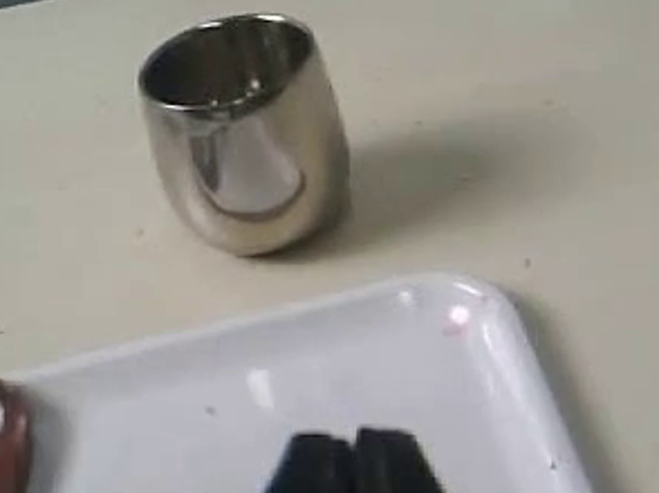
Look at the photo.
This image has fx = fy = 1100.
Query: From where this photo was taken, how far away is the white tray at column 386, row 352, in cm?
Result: 37.0 centimetres
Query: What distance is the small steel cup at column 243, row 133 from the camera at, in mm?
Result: 381 millimetres
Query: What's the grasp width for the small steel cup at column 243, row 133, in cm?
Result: 7.0 centimetres
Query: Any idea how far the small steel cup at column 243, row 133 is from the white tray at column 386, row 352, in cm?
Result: 9.0 centimetres
